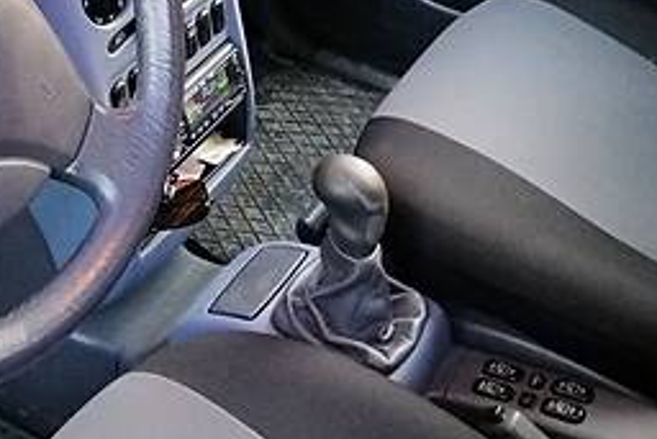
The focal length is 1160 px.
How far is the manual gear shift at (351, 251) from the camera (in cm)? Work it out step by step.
Edges: (365, 159), (314, 343)
Physical span ≈ 15.3 cm
Span in pixels = sqrt((365 - 314)^2 + (343 - 159)^2) = 191 px
Distance from the camera = focal length * physical span / span in pixels = 1160 * 15.3 / 191 = 92.9 cm
